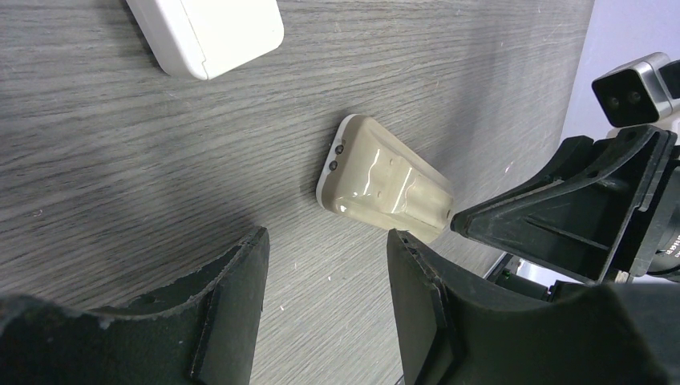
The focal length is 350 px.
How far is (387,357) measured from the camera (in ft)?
0.965

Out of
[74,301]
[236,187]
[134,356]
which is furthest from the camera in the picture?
[236,187]

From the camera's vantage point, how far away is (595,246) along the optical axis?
0.208 m

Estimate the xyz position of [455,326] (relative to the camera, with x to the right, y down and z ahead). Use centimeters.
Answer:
(2.3, 2.7, 6.9)

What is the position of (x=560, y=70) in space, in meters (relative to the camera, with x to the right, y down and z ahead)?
(0.314, -0.174, 0.488)

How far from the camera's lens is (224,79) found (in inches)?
4.75

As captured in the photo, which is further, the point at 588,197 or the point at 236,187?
the point at 588,197

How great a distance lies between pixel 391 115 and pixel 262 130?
0.091 metres

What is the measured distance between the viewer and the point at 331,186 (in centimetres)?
16.1

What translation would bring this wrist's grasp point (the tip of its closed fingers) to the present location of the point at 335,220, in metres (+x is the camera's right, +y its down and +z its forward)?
(0.001, -0.003, 0.040)

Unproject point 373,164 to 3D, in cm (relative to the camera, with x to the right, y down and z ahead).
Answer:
(1.6, -1.4, 16.6)

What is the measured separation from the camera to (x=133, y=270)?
4.51 inches

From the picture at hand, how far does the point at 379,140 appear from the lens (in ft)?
0.547

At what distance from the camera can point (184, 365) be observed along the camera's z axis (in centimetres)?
6.0

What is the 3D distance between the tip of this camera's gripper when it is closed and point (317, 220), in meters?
0.030

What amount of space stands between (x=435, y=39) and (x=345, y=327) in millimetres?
193

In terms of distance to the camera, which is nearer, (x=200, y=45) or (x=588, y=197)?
(x=200, y=45)

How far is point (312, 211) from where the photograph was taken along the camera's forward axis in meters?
0.173

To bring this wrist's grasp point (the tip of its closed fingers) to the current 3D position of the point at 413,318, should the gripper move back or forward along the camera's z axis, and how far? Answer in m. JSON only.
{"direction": "back", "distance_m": 0.048}

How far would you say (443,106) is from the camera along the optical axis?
247 millimetres

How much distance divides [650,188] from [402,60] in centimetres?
16.2

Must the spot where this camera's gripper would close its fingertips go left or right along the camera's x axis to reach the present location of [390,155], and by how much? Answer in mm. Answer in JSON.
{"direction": "right", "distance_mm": 29}

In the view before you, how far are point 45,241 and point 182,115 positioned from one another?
0.171 ft

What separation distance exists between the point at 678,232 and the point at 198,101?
0.914 ft

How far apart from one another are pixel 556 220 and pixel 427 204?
0.082 m

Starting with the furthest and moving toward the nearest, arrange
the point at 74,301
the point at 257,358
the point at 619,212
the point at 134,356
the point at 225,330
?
the point at 619,212, the point at 257,358, the point at 74,301, the point at 225,330, the point at 134,356

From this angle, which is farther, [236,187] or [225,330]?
[236,187]
